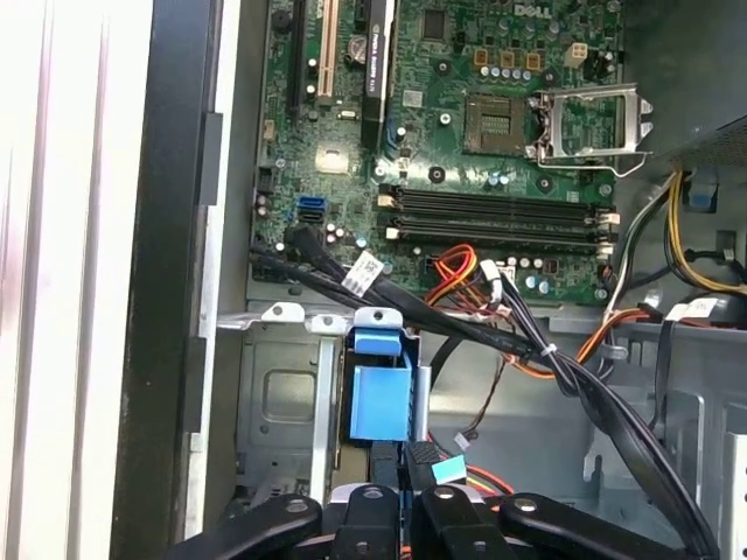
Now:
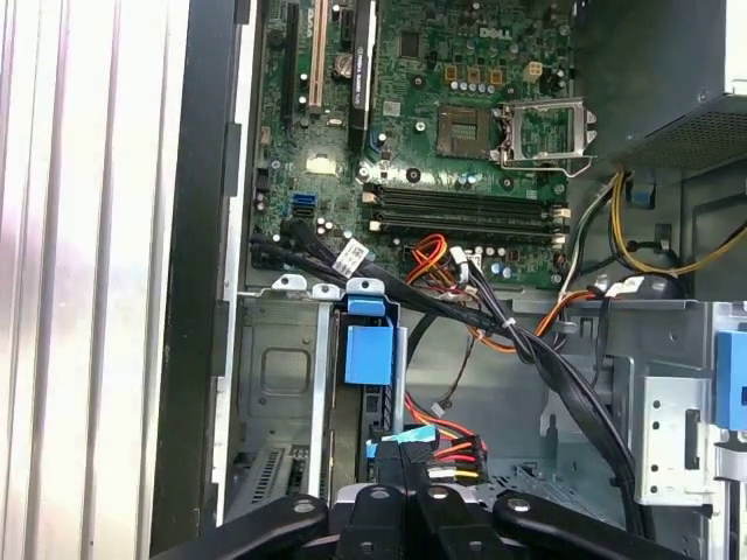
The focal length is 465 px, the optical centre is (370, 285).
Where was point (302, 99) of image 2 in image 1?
[311, 88]
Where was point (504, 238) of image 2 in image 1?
[541, 248]
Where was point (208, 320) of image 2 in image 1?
[177, 363]
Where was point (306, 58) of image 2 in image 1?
[315, 42]
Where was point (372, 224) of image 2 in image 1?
[390, 231]
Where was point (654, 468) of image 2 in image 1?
out of view
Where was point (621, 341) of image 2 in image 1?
[686, 375]
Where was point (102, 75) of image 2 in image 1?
[90, 63]
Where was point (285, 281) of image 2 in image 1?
[278, 311]
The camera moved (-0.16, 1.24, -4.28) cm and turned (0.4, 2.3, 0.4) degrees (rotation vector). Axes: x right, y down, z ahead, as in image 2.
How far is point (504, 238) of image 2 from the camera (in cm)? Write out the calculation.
In image 1: (541, 248)
Lens distortion: small
Corrected for the turn = (541, 248) rotated by (-0.4, -2.3, -0.4) degrees = (520, 251)
Disparity in x = 520 - 504 = 16 px
Pixels from centre = 520 - 370 = 150 px
Depth = (focal length * move right - pixels from centre * move ahead) / disparity = (465 * (-0.16) - 150 * (-4.28)) / 16 = (-74.4 - (-642)) / 16 = 567.6 / 16 = 35.5 cm
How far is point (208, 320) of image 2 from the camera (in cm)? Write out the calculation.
In image 1: (177, 363)
Lens distortion: small
Corrected for the turn = (177, 363) rotated by (-0.4, -2.3, -0.4) degrees = (155, 369)
Disparity in x = 155 - 208 = -53 px
Pixels from centre = 155 - 370 = -215 px
Depth = (focal length * move right - pixels from centre * move ahead) / disparity = (465 * (-0.16) - (-215) * (-4.28)) / (-53) = (-74.4 - 920.2) / (-53) = -994.6 / (-53) = 18.8 cm
